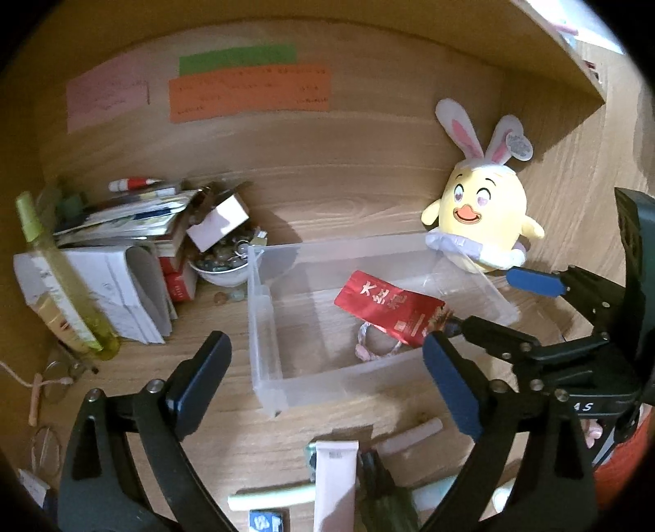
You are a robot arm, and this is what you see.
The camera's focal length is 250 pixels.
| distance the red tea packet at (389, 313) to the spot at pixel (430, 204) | 25.2 cm |
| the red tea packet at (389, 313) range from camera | 27.0 cm |
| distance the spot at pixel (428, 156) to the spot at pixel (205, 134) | 34.0 cm |
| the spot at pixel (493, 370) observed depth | 23.6 cm |
